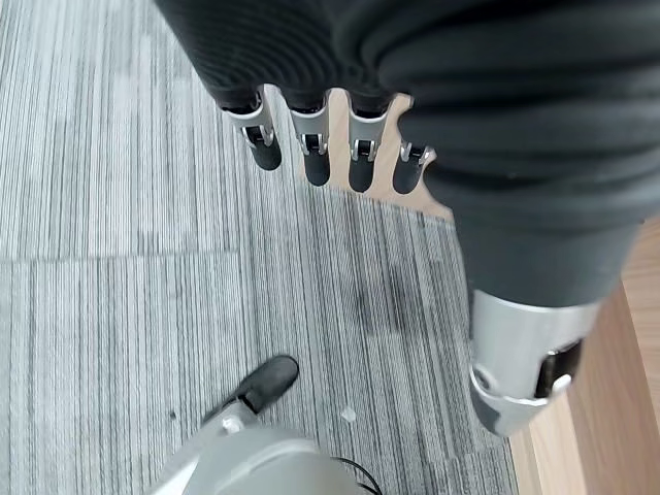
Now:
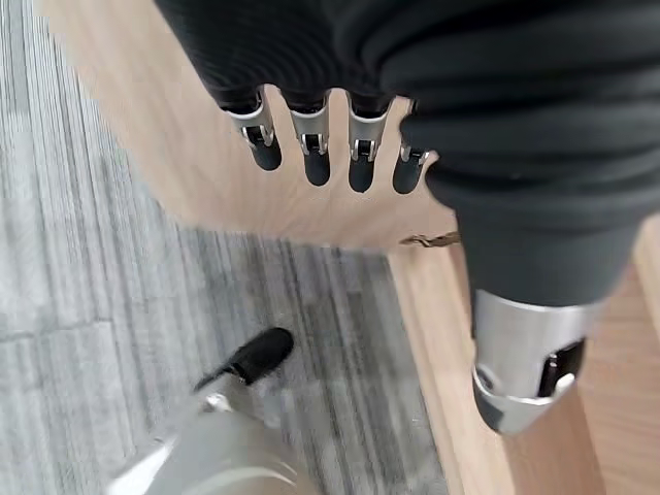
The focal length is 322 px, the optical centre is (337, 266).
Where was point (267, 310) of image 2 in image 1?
[359, 265]
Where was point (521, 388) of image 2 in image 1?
on the gripper
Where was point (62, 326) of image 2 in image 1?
[200, 250]
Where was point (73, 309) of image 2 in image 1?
[210, 238]
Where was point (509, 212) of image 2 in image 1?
on the gripper
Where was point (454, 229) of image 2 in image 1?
hidden
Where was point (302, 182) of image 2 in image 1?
hidden
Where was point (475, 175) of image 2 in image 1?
on the gripper
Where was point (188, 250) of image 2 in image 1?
[300, 204]
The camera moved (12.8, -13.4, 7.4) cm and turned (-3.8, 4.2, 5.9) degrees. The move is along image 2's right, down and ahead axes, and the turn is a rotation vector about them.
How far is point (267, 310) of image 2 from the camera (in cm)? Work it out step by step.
In image 1: (359, 265)
Lens distortion: small
With the camera's turn undone = (359, 265) rotated by (3.8, -4.2, -5.9) degrees = (334, 243)
Parallax in x = 334 − 267 = 67 px
Pixels from centre = 334 − 337 = -3 px
Depth = (focal length × move right − pixels from centre × move ahead) / parallax = (322 × 12.8 − (-3) × 7.4) / 67 = (4121.6 − (-22.2)) / 67 = 4143.8 / 67 = 61.8 cm
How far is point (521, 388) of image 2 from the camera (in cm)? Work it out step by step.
In image 1: it moves with the camera, so can't triangulate
Depth ≈ 7.9 cm
